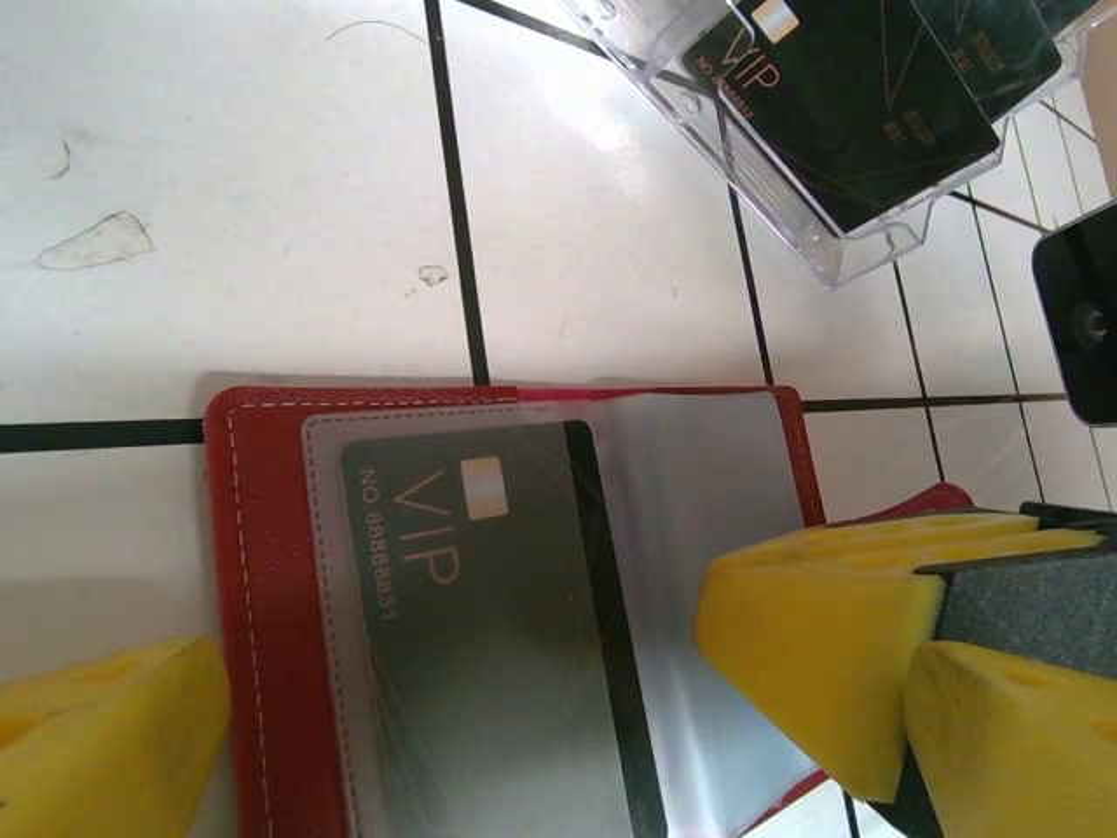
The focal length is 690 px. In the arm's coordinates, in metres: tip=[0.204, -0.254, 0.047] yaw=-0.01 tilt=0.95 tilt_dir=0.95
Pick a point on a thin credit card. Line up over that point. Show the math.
Thin credit card: at (510, 702)
Where the gripper would land: (455, 662)
Error right in the picture ≈ 0.011 m
Error up in the picture ≈ -0.008 m
Picture right, in the arm's axes = (cos(yaw), sin(yaw)) = (cos(-0.01), sin(-0.01)) = (1.000, -0.010)
Picture up, in the arm's axes = (-sin(yaw), cos(yaw)) = (0.010, 1.000)
Move = error right × picture right + error up × picture up = 0.011 × (1.000, -0.010) + (-0.008) × (0.010, 1.000) = (0.011, -0.008) m
New position = tip + move = (0.204, -0.254) + (0.011, -0.008) = (0.215, -0.262) m
Distance to move = √(0.011² + (-0.008)²) = 0.014 m
Lined up before the move (within 0.02 m)? 0.014 < 0.02, so yes
